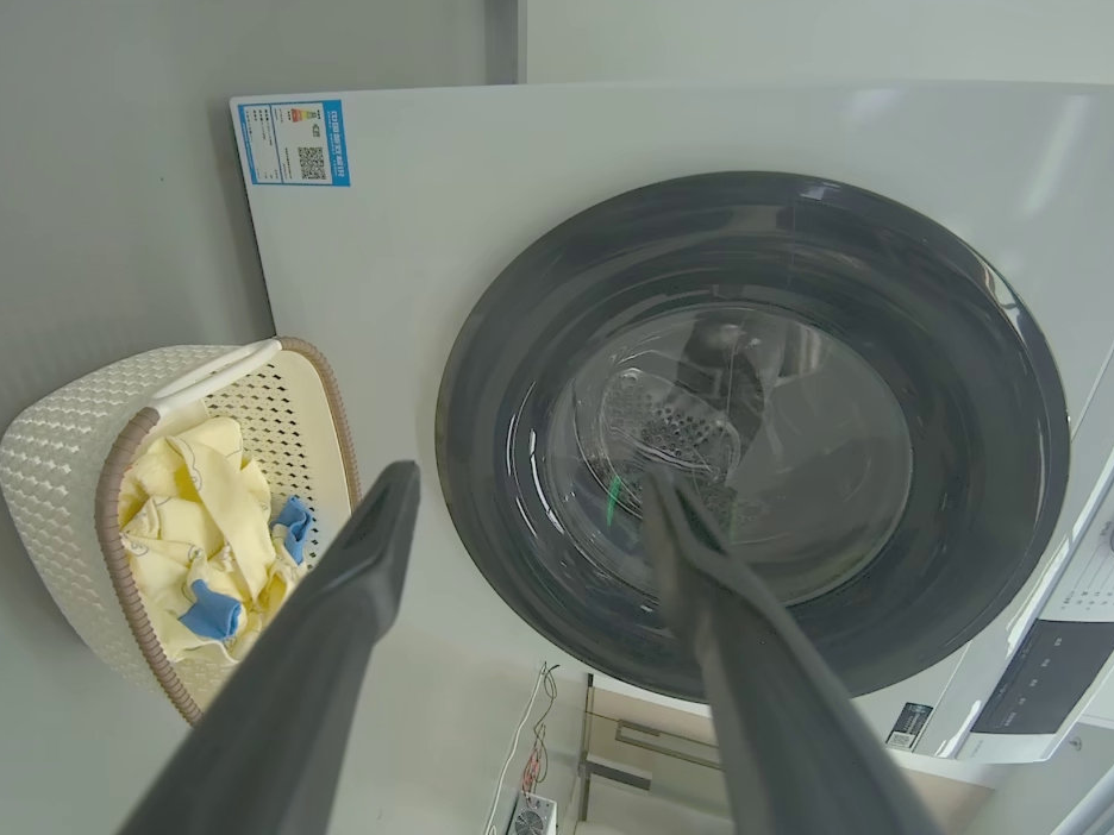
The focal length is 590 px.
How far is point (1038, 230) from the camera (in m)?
0.363
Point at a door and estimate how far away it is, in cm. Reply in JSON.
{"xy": [506, 371], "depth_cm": 49.3}
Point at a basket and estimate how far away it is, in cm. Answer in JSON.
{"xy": [54, 453], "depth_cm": 32.9}
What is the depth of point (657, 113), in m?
0.402
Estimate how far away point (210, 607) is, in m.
0.453
